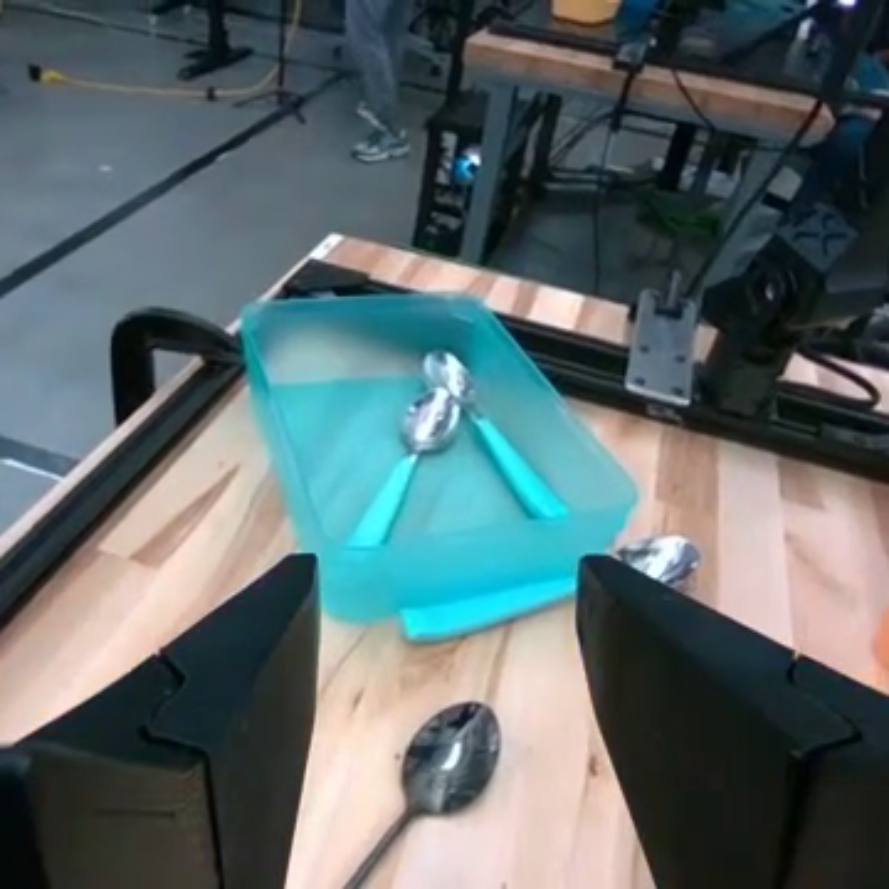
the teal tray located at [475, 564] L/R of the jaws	right
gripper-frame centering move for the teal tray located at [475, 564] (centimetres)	4.2 to the right, then 14.9 down
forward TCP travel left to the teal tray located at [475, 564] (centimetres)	28.9
